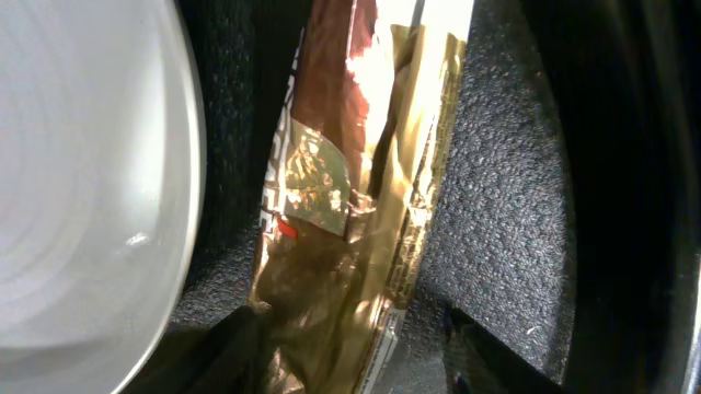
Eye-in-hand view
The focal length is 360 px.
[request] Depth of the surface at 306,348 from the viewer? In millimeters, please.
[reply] 80
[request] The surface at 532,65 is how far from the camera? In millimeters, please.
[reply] 81
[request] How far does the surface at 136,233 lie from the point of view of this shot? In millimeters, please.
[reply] 101
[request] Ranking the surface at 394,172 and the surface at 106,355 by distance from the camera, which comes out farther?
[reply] surface at 106,355
